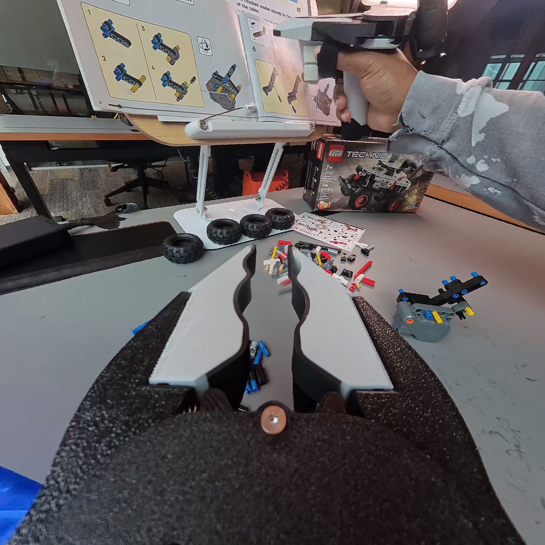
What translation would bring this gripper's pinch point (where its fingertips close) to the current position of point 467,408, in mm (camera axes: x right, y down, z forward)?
(166, 131, 43)

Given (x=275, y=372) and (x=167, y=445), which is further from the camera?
(x=275, y=372)

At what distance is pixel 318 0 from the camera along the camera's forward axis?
3.50 metres

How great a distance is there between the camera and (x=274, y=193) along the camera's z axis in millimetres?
591

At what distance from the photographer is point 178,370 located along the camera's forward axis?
0.07 meters

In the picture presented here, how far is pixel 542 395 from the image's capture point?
209 millimetres

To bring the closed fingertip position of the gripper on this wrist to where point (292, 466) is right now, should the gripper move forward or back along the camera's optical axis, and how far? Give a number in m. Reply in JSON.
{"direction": "back", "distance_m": 0.108}

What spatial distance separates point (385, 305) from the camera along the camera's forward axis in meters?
0.29

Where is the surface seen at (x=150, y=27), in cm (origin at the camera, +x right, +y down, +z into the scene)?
(-12.6, -25.3, 23.6)

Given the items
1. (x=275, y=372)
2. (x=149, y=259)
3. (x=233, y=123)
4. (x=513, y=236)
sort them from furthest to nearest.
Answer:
(x=513, y=236) > (x=149, y=259) > (x=233, y=123) > (x=275, y=372)

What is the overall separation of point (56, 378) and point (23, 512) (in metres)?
0.12

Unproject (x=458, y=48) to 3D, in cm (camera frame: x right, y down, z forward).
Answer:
(204.1, -245.2, 250.8)

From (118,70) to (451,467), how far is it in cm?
35.3

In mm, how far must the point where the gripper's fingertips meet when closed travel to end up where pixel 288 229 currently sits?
284

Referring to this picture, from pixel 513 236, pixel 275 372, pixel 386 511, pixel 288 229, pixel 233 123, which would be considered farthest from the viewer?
pixel 513 236

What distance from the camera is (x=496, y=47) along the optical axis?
3.25 metres

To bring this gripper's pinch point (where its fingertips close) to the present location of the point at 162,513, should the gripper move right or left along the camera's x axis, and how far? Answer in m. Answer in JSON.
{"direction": "left", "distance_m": 0.019}

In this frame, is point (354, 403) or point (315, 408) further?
point (315, 408)

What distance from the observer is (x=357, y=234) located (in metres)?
0.44

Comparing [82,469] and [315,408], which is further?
[315,408]

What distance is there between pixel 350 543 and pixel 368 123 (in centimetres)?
39.1

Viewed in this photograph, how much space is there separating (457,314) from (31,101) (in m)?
4.07

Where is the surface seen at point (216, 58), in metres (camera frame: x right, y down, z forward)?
(-0.068, -0.263, 0.280)

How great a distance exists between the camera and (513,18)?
3.10 meters

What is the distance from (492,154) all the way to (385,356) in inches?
12.04

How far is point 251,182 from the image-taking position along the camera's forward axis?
210.8 centimetres

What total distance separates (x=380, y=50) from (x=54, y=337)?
0.45 metres
